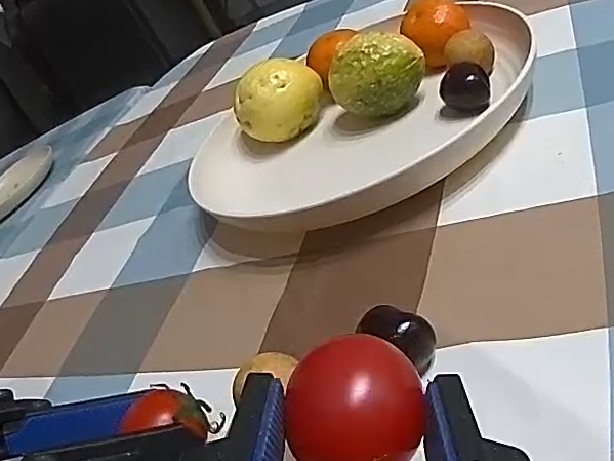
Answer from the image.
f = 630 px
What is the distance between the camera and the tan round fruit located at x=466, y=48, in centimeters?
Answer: In this image, the depth of the tan round fruit located at x=466, y=48 is roughly 31.0cm.
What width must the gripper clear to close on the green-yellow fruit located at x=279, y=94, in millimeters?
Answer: A grasp on the green-yellow fruit located at x=279, y=94 requires a jaw opening of about 49mm.
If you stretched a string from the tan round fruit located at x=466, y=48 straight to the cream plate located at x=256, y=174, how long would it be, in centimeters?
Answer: Between the tan round fruit located at x=466, y=48 and the cream plate located at x=256, y=174, the distance is 13.5cm.
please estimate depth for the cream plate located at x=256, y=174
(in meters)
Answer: Seen from the camera, the cream plate located at x=256, y=174 lies at a depth of 0.353m.
